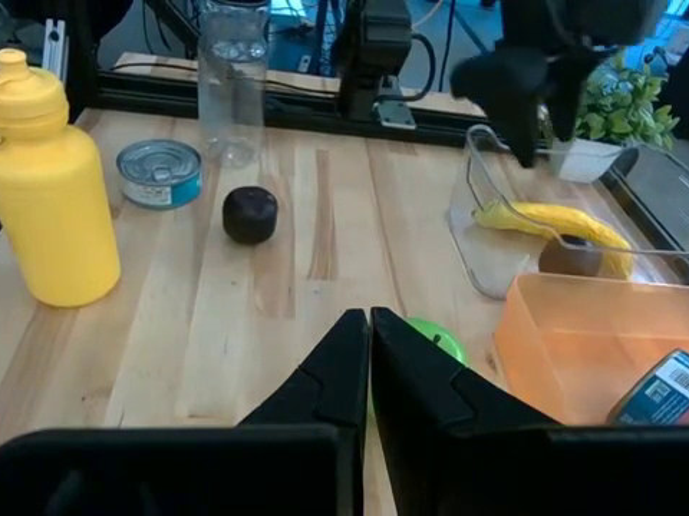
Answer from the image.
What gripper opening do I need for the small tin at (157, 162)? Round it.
about 8 centimeters
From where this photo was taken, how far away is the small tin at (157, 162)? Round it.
about 49 centimeters
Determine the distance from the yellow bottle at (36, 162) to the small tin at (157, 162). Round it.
about 20 centimeters
